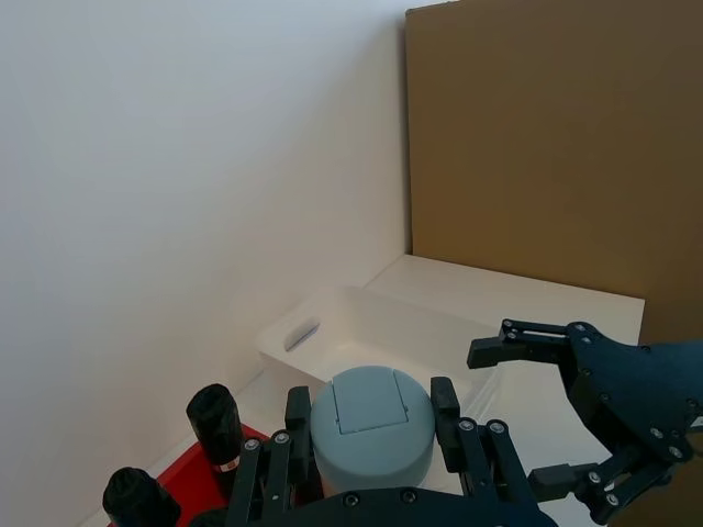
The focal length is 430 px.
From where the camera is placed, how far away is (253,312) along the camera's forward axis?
65.9cm

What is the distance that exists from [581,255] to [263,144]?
2.010ft

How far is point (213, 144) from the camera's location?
55.1 cm

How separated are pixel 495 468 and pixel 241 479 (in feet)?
0.278

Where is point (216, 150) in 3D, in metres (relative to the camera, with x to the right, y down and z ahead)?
(-0.175, -0.137, 0.556)

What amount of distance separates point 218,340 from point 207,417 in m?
0.218

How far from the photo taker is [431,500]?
0.124m

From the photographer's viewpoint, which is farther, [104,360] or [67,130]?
[104,360]

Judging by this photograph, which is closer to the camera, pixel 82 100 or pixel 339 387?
pixel 339 387

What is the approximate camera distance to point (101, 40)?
0.422m

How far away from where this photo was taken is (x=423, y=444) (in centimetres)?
15.9

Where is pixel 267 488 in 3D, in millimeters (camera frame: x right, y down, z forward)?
(-28, 75, 139)

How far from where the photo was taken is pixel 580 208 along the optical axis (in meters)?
0.783

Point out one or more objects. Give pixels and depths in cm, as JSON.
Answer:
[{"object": "white box", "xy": [363, 318], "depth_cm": 69.0}, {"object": "brown board", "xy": [549, 144], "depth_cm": 77.2}]

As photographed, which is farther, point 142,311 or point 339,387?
point 142,311

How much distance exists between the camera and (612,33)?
66.3 centimetres

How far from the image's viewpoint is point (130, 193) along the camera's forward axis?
0.471 metres

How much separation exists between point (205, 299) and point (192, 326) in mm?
39
